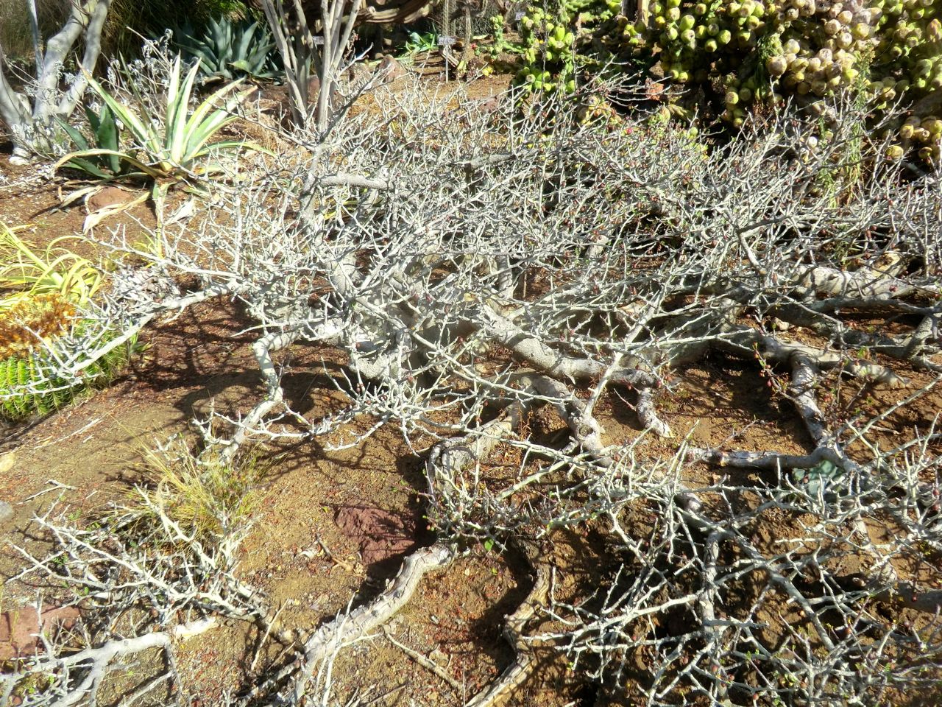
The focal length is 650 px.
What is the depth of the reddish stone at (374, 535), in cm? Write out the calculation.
Opposite edges: (341, 533), (413, 533)
Actual size ≈ 30.3 cm
Apparent size = 413 − 341 = 72 px
Distance from the camera = focal length × actual size / apparent size = 650 × 30.3 / 72 = 273.5 cm
